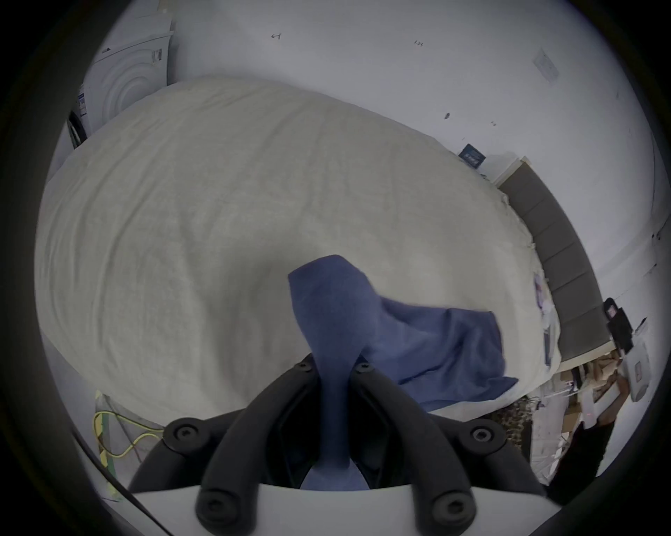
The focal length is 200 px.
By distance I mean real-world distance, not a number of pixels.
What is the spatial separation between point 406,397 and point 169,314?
25.0 centimetres

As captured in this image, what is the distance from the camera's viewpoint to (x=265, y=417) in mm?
53

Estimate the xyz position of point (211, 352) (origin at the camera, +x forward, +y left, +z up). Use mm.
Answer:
(178, 137, -93)

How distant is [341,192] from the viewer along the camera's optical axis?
353 mm

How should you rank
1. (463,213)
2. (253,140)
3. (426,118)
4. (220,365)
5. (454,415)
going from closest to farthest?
(220,365) < (454,415) < (253,140) < (463,213) < (426,118)

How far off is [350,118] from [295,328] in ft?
2.373

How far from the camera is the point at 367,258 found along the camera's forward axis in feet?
1.009

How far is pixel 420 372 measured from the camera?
242 millimetres

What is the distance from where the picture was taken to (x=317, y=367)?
0.094m

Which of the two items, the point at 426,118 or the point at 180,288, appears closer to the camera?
the point at 180,288

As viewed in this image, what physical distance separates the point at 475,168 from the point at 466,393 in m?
1.336

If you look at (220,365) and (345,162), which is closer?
(220,365)

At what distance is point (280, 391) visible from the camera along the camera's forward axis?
70 mm

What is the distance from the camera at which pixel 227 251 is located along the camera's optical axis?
23.6 centimetres

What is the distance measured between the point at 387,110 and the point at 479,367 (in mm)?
1152

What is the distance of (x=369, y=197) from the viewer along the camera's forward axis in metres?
0.374

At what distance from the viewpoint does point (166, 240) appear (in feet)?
0.683

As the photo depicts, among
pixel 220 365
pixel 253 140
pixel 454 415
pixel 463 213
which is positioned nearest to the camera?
pixel 220 365

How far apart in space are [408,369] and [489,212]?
0.749 m

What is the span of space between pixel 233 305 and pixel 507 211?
1204 mm

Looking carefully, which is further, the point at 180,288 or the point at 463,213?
the point at 463,213

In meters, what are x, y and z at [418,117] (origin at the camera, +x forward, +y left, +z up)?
(0.810, -0.445, 0.819)

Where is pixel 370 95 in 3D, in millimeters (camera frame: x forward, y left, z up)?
(747, -177, 886)
